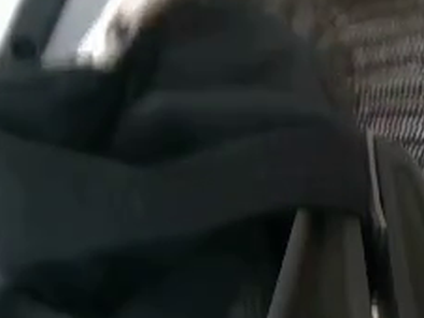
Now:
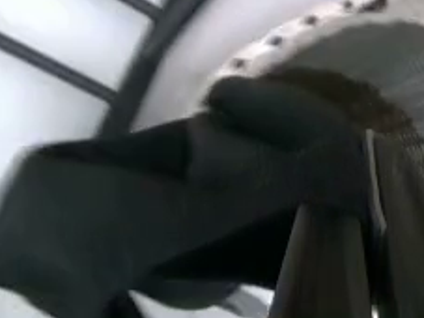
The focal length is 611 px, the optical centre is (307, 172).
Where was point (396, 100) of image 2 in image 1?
out of view
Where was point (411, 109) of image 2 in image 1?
out of view
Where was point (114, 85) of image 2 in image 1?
out of view
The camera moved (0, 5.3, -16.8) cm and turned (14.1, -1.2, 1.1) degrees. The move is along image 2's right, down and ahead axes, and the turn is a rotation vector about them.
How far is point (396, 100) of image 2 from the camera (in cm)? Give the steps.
Same point in image 1: out of view, so can't triangulate
Estimated depth ≈ 81.9 cm
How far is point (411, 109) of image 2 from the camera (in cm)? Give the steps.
Same point in image 1: out of view, so can't triangulate
Estimated depth ≈ 82.8 cm
